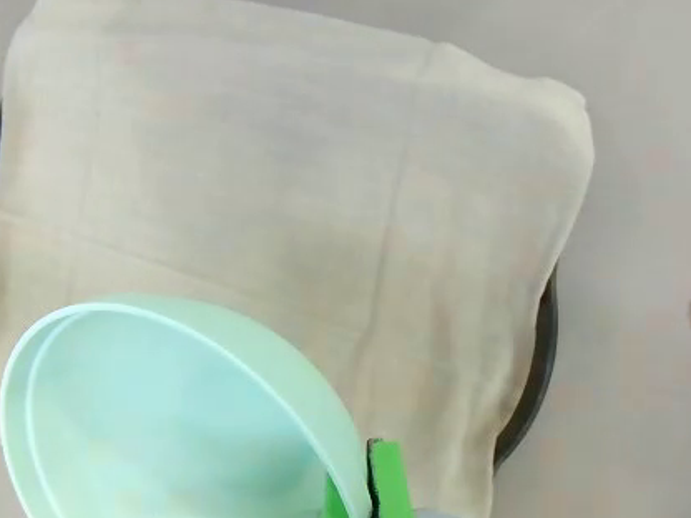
Guess how far pixel column 331, row 215 is from the lens.
35.9 centimetres
Camera-to-pixel column 676, row 268 range?
32.1 centimetres
Using depth, how far is pixel column 676, row 268 from pixel column 150, row 110?
34.8 centimetres
